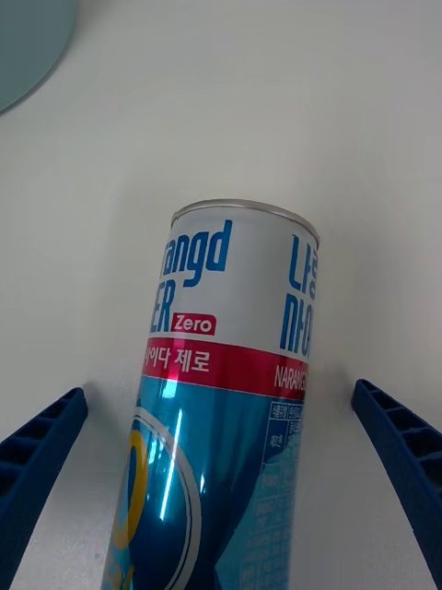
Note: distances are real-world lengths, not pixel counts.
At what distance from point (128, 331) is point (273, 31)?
0.170 metres

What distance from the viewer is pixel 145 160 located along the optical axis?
170 mm

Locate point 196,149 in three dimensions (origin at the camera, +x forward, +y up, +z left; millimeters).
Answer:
(171, 70, 10)

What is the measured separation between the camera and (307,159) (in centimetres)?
16.8

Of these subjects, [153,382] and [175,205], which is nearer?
[153,382]

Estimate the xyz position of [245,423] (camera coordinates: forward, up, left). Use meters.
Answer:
(0.094, -0.033, -0.007)

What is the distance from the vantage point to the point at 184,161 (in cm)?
16.9

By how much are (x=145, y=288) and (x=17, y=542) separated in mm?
95

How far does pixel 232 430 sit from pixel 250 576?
0.120 ft

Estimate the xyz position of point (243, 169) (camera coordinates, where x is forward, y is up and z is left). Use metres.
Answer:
(0.168, 0.060, -0.012)

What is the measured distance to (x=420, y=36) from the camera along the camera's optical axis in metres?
0.184

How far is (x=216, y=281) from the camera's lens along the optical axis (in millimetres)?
103

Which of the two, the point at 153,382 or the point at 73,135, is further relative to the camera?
the point at 73,135

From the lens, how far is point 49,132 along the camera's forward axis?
17.4cm

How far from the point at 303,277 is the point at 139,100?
131 millimetres

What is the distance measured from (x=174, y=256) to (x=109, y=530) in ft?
0.344

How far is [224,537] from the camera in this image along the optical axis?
89 millimetres

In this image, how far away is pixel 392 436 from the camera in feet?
0.345

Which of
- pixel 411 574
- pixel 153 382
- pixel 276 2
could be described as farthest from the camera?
pixel 276 2

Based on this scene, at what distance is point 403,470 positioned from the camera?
98 mm

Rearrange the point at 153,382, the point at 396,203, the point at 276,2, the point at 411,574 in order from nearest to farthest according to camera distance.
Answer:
the point at 153,382
the point at 411,574
the point at 396,203
the point at 276,2

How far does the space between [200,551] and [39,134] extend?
0.609 ft
